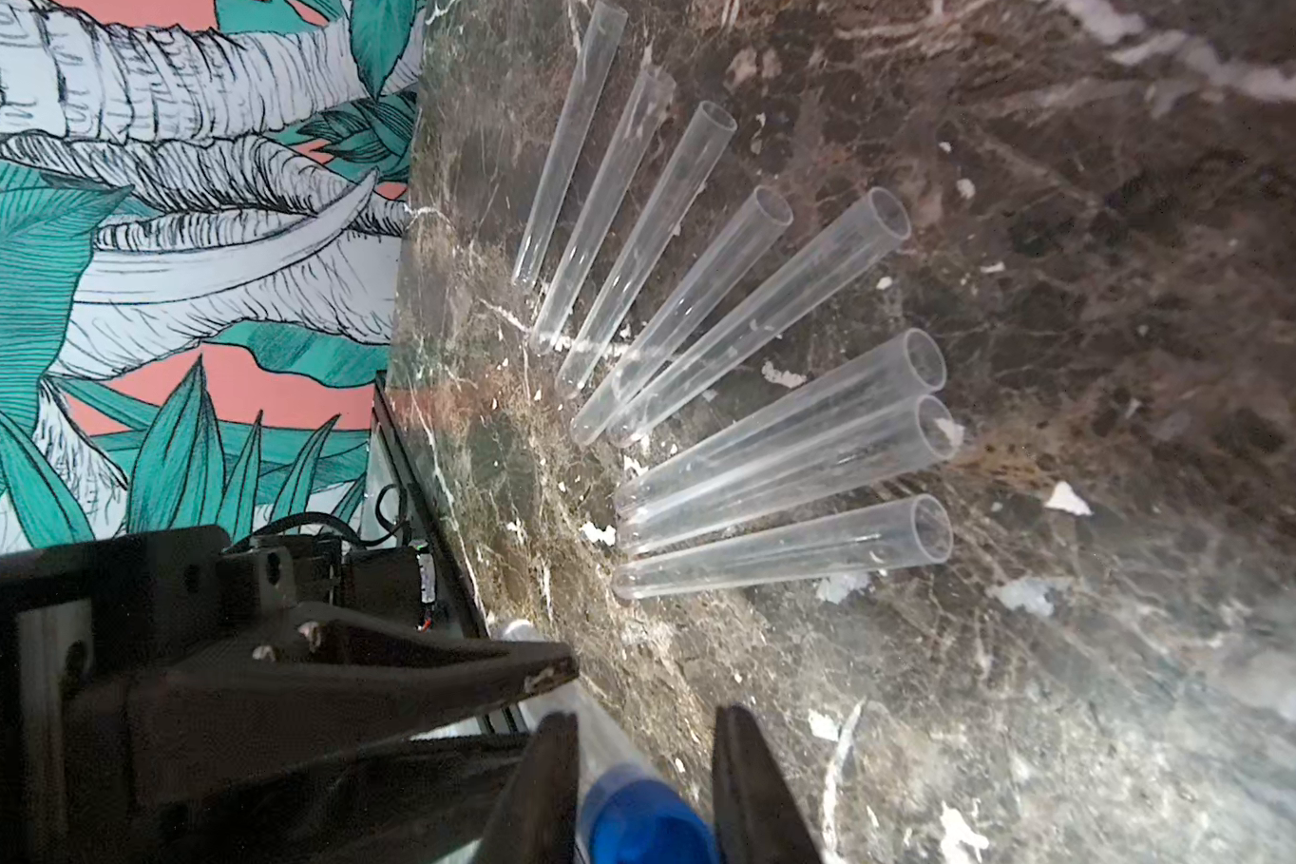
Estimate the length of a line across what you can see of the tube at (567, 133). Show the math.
Real size ≈ 15.5 cm
Edges: (516, 284), (612, 6)
Size in pixels = √((612 − 516)² + (284 − 6)²) = 294 px
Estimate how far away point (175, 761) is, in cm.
11.2
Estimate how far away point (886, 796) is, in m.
0.169
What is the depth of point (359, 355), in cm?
73.0
